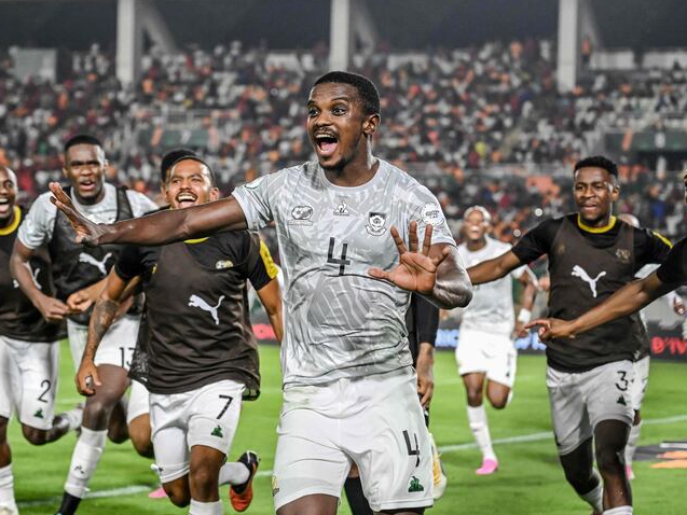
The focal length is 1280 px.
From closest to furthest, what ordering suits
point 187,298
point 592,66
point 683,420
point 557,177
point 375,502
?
point 375,502 → point 187,298 → point 683,420 → point 557,177 → point 592,66

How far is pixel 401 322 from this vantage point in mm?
5630

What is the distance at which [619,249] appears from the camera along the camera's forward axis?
887 centimetres

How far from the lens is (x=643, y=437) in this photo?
1545 centimetres

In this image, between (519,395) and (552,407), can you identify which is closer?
(552,407)

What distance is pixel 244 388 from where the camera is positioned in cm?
773

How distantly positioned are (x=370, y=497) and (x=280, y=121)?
1454 inches

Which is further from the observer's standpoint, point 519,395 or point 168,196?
point 519,395

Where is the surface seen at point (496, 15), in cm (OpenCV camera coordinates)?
(556, -879, 4635)

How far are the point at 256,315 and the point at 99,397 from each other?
19.0 metres

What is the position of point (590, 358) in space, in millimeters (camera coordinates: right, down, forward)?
(1689, 690, 8732)

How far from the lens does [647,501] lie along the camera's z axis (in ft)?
36.3

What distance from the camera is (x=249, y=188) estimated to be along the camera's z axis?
562 centimetres

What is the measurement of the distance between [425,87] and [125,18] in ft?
37.5

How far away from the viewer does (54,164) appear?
1590 inches

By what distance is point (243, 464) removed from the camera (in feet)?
27.8

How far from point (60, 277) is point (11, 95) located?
1446 inches

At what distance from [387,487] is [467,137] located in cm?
3472

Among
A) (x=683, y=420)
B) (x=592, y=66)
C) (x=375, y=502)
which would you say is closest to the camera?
(x=375, y=502)

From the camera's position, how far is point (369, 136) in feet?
18.4

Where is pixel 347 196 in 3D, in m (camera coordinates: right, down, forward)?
(0.02, -0.26, 5.50)

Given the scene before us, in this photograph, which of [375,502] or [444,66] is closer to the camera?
[375,502]

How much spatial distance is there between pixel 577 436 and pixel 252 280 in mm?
2615
